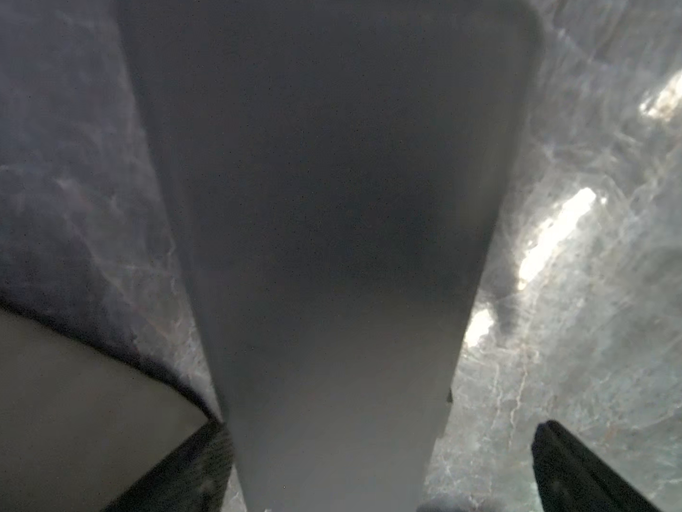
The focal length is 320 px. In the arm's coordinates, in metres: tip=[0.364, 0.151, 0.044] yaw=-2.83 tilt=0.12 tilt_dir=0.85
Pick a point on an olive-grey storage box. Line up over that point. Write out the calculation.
Olive-grey storage box: at (17, 377)
Spot straight below the gripper: (387, 365)
Error right in the picture: about -0.114 m
Error up in the picture: about 0.012 m, ignoring height (the point only appears below the landing spot because of the viewpoint)
Picture right, in the arm's axes = (cos(yaw), sin(yaw)) = (cos(-2.83), sin(-2.83)) = (-0.952, -0.307)
Picture up, in the arm's axes = (-sin(yaw), cos(yaw)) = (0.307, -0.952)
Move = error right * picture right + error up * picture up = -0.114 * (-0.952, -0.307) + 0.012 * (0.307, -0.952) = (0.112, 0.024) m
New position = tip + move = (0.364, 0.151) + (0.112, 0.024) = (0.476, 0.175) m
Distance to move = sqrt(0.112^2 + 0.024^2) = 0.115 m
Already lined up (within 0.02 m)? 0.115 >= 0.02, so no
